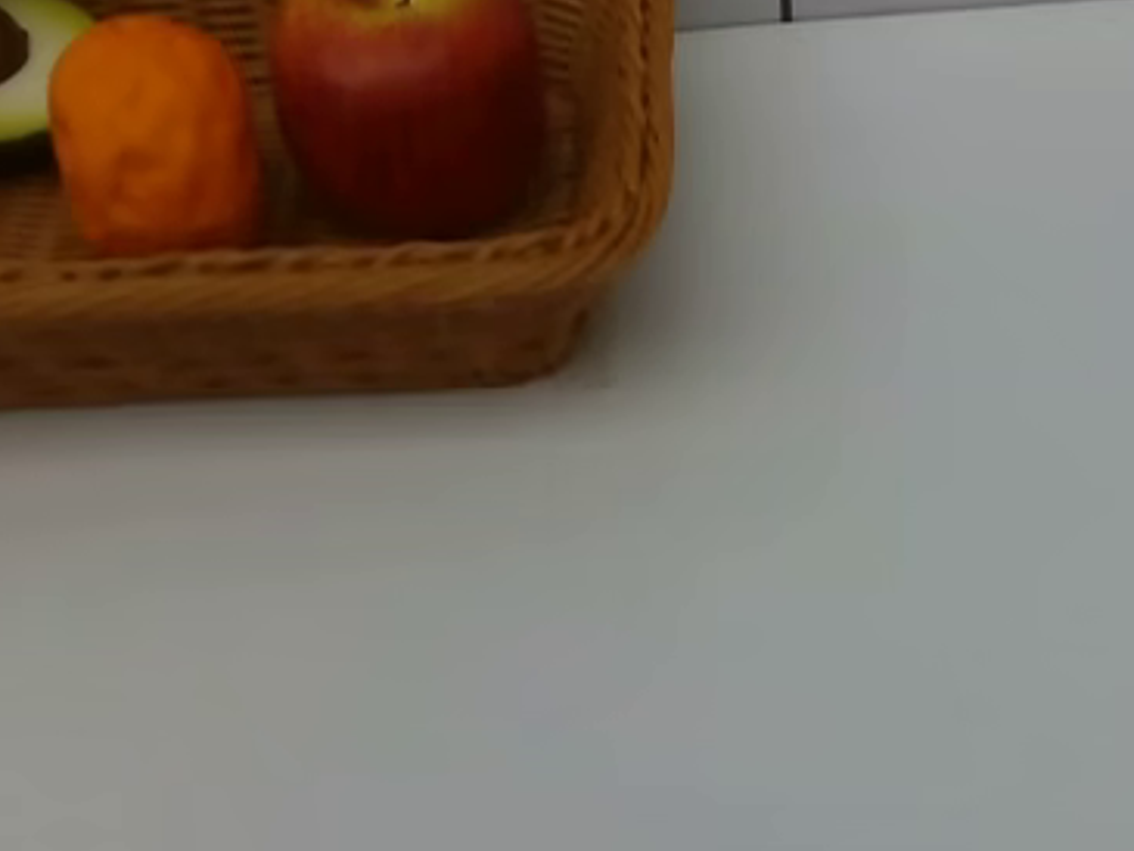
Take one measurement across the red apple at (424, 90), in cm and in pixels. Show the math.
Actual size ≈ 7.8 cm
Opposite edges: (274, 90), (542, 90)
Size in pixels = 542 - 274 = 268 px
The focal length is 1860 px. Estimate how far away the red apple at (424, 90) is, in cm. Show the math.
Distance from the camera = focal length · actual size / size in pixels = 1860 · 7.8 / 268 = 54.1 cm
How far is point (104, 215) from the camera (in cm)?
53.0
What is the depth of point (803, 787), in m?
0.45
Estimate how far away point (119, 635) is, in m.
0.49
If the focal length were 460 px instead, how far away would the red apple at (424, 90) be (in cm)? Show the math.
Distance from the camera = focal length · actual size / size in pixels = 460 · 7.8 / 268 = 13.4 cm
